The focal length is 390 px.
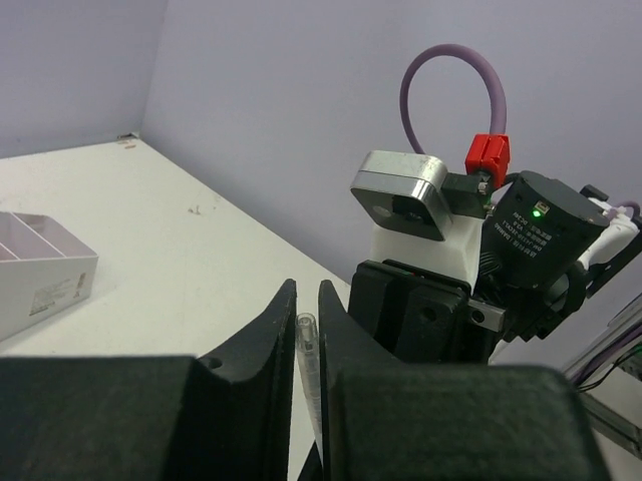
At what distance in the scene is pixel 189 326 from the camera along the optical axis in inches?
21.35

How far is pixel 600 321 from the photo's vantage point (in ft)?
2.213

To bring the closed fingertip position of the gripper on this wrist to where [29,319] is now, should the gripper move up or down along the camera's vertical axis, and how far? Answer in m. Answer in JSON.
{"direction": "down", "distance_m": 0.061}

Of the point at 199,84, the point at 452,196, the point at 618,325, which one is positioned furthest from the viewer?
the point at 199,84

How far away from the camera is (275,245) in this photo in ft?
2.581

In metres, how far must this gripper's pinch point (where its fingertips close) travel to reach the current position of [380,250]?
0.077

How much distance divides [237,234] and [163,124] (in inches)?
13.99

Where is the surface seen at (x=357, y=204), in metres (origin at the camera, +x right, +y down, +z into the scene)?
(0.059, -0.076, 0.768)

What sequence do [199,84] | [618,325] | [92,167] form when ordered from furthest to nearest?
[199,84]
[92,167]
[618,325]

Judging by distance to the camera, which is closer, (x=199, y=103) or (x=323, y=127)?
(x=323, y=127)

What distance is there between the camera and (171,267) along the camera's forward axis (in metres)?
0.615

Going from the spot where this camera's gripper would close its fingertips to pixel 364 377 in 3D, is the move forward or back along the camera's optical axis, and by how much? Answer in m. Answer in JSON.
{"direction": "back", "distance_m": 0.114}

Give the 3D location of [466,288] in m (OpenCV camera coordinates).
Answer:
(0.067, 0.021, 0.187)

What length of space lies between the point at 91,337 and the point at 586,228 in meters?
0.512

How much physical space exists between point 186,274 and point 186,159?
1.260 ft

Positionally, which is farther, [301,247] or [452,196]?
[301,247]

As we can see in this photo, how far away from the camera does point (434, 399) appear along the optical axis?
0.032m

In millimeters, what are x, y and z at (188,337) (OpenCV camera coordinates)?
(-189, 127, 528)

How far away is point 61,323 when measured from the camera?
46.5cm

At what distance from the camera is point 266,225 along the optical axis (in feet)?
2.850

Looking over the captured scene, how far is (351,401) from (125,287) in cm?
59.0

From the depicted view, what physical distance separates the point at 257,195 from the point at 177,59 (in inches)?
13.11

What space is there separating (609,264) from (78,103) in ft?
2.965

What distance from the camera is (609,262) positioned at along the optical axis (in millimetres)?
444

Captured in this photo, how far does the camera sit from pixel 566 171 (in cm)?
60.4

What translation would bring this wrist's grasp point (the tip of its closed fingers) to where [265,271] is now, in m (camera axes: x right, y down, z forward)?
(-0.104, 0.025, 0.560)

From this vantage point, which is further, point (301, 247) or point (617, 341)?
point (301, 247)
